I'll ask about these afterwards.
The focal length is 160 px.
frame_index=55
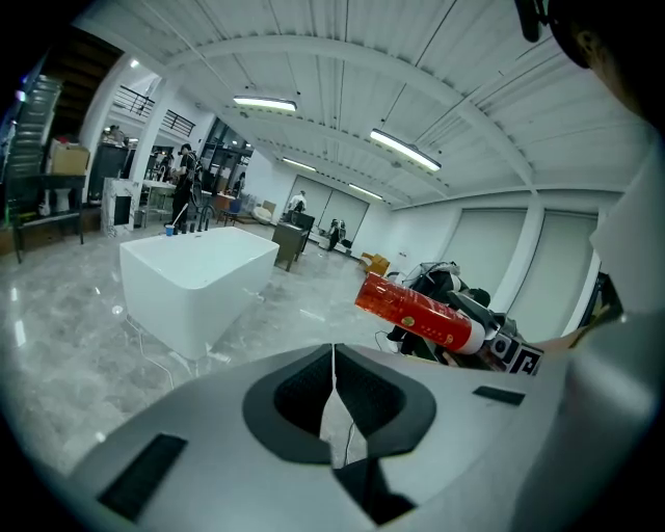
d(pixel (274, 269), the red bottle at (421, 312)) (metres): 2.6
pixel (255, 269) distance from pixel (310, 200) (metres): 4.6
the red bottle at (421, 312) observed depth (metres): 0.2
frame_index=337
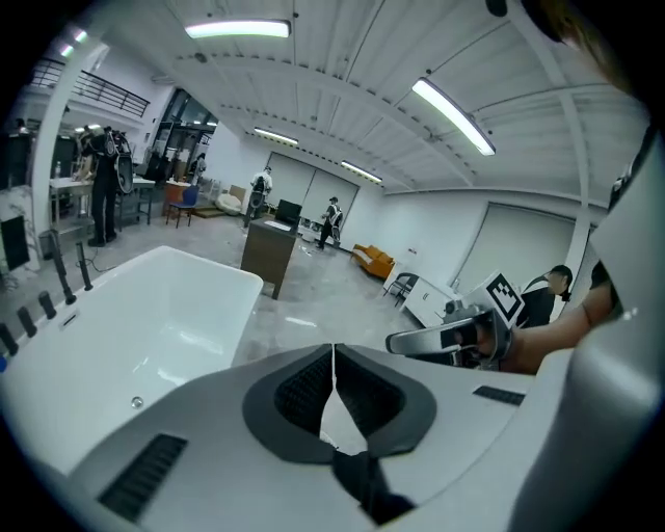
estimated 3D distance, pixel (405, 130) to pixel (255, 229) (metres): 2.4
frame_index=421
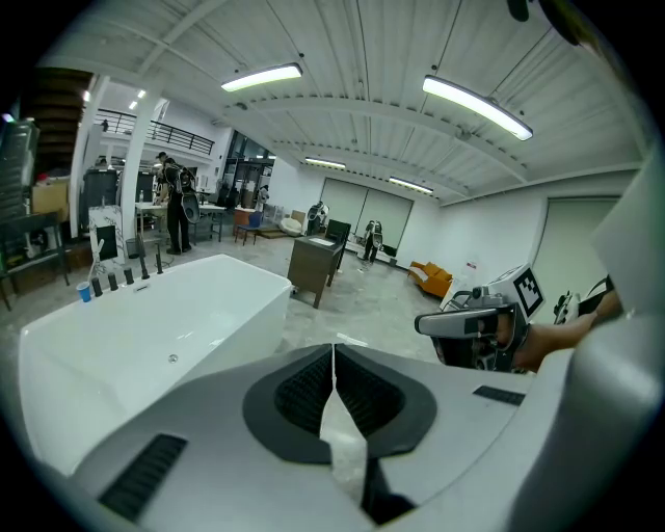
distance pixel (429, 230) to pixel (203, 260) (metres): 5.6
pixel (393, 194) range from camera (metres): 4.6
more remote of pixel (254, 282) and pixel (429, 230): pixel (429, 230)
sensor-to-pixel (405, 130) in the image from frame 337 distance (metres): 1.7
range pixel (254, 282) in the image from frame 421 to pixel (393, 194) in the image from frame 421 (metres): 5.0
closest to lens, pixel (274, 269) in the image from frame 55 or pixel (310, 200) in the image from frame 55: pixel (274, 269) in the image from frame 55
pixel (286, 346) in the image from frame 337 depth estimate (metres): 1.2
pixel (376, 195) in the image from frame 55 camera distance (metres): 4.8
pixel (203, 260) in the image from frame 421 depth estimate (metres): 1.0
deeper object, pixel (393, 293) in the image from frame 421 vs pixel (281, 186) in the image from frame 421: pixel (281, 186) in the image from frame 421
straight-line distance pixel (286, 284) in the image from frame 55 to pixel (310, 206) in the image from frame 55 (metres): 3.9
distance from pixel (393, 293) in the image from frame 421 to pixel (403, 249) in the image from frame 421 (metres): 2.5
